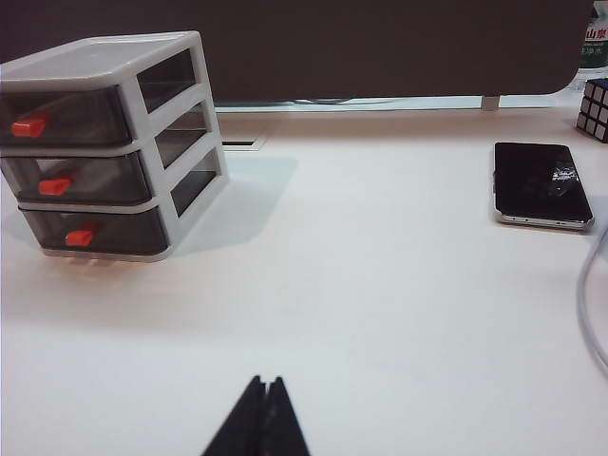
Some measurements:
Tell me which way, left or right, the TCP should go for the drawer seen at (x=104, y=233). left
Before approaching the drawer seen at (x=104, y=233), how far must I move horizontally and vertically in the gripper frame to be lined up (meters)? left 0.172 meters; down 0.118 meters
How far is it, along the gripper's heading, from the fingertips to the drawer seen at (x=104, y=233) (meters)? 0.249 meters
